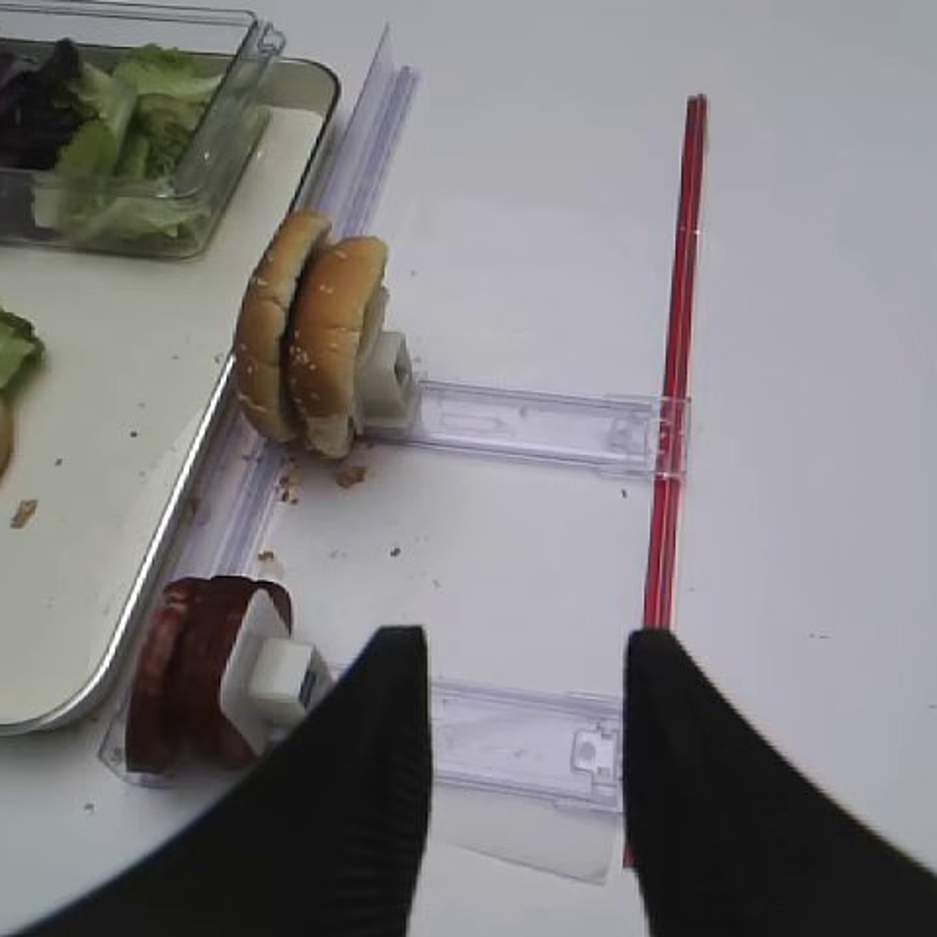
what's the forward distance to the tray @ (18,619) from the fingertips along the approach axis Approx. 20.8 cm.
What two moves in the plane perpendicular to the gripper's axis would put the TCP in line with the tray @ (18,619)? The gripper should go 18.7 cm to the left and 11.8 cm down.
